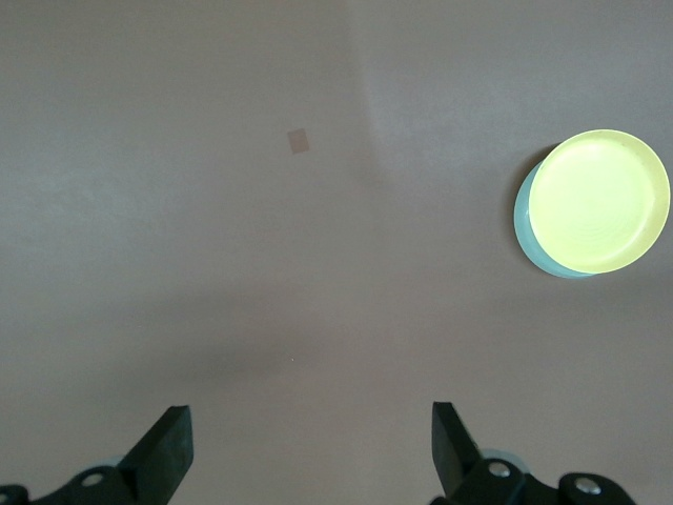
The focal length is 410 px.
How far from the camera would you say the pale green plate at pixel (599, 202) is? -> about 541 millimetres
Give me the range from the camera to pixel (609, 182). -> about 536 millimetres
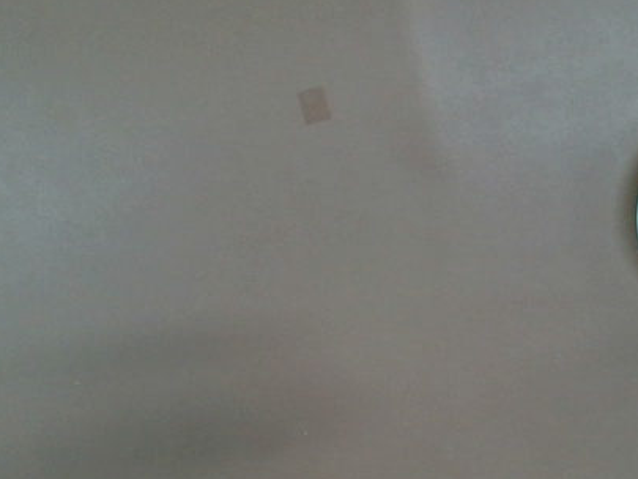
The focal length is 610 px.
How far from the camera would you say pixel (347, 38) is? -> about 552 millimetres
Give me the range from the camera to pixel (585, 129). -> about 538 millimetres
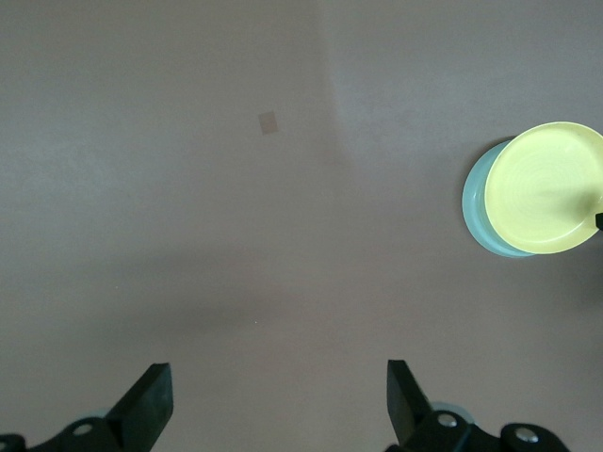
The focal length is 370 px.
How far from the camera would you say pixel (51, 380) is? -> about 587 millimetres
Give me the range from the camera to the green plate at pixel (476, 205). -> about 522 millimetres
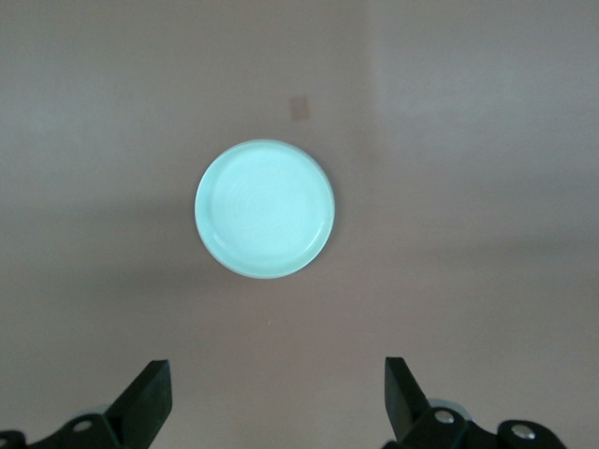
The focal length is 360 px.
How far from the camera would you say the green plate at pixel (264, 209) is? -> about 498 millimetres
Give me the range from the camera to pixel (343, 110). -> about 473 millimetres
